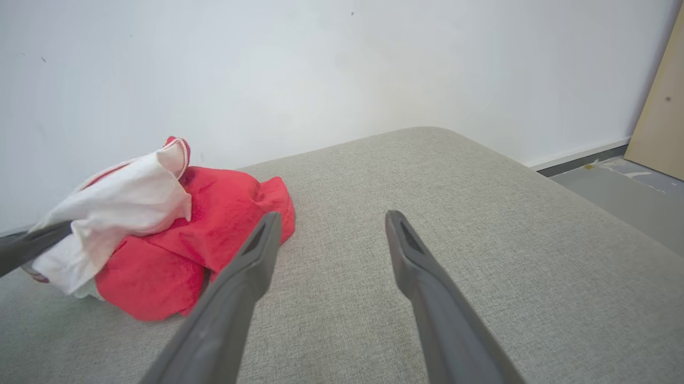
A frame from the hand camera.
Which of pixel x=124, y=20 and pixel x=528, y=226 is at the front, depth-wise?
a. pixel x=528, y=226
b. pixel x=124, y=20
a.
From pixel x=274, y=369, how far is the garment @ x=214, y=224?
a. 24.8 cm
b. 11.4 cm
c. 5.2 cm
b.
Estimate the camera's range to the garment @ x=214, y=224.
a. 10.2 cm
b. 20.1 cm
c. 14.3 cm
b.
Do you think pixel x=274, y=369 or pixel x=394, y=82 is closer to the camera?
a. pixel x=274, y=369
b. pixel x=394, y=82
a.
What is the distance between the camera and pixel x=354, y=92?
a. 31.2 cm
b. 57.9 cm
b.
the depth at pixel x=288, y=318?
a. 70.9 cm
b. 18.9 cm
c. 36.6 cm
b.
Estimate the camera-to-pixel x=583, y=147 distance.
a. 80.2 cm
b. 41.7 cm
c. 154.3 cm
a.
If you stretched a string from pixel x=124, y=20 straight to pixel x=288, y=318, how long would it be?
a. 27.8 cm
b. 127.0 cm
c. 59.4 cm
c.
